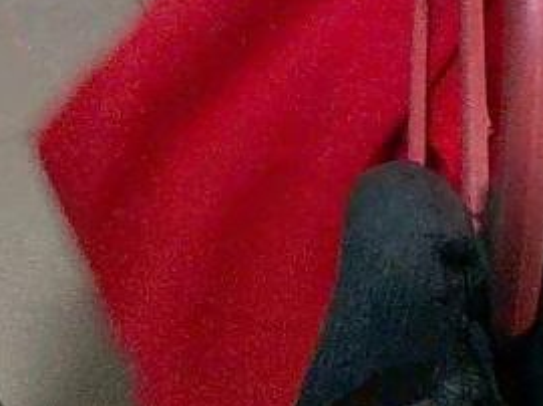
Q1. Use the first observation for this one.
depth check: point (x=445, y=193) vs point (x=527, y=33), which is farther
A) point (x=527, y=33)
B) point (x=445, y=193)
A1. B

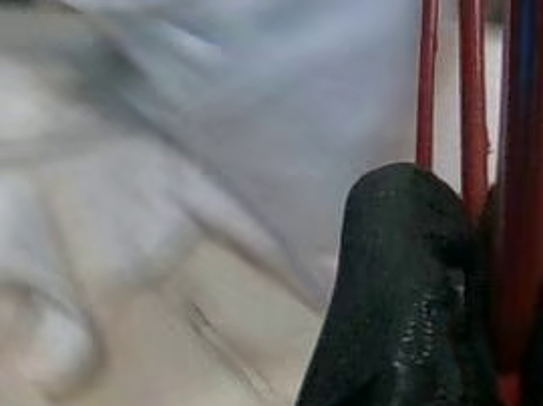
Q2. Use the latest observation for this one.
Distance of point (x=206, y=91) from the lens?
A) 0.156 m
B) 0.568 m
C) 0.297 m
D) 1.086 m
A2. C

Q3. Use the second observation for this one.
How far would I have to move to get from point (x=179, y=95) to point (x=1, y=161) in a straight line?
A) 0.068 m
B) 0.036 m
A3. A

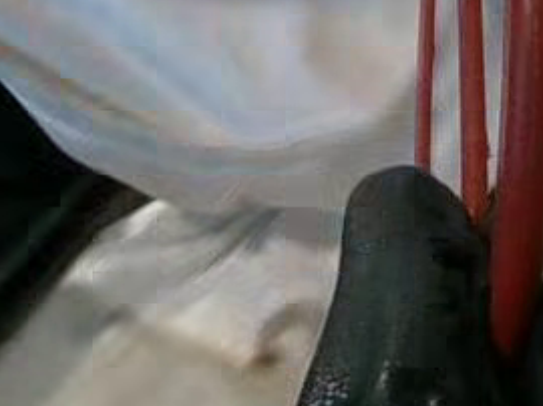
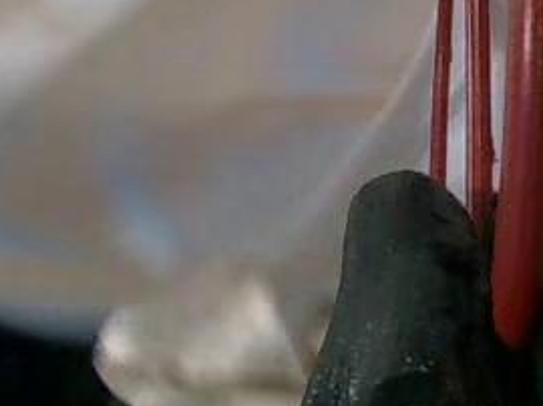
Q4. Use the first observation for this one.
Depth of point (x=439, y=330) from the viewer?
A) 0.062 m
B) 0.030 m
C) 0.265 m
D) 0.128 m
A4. A

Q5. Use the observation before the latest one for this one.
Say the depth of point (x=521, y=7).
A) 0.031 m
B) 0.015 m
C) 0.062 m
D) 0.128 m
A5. C

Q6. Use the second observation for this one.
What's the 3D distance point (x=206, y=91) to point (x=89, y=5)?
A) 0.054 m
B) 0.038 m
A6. A

